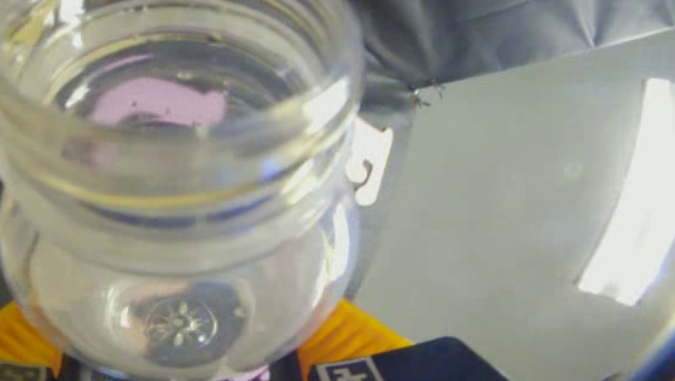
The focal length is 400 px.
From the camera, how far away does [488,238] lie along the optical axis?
4.564 feet

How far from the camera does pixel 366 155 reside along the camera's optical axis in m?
1.25

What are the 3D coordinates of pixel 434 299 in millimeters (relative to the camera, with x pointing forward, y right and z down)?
(1379, 379, 455)

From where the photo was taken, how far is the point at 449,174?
141.8cm

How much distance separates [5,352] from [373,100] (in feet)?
4.18

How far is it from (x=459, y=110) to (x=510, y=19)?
0.45 m

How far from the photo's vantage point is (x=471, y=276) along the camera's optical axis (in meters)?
1.38

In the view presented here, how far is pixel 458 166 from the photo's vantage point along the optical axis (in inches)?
55.83

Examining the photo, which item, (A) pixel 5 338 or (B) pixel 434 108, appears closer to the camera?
(A) pixel 5 338

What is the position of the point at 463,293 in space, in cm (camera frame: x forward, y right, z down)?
(137.9, 49.1, 44.0)

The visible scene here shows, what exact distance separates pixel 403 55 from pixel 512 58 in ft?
1.39

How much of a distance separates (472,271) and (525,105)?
0.71m

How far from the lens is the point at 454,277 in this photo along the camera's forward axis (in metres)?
1.38

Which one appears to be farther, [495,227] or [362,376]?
[495,227]

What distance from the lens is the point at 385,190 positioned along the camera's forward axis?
135.8 cm

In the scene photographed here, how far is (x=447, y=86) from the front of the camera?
1442 millimetres

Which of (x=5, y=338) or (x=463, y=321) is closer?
(x=5, y=338)
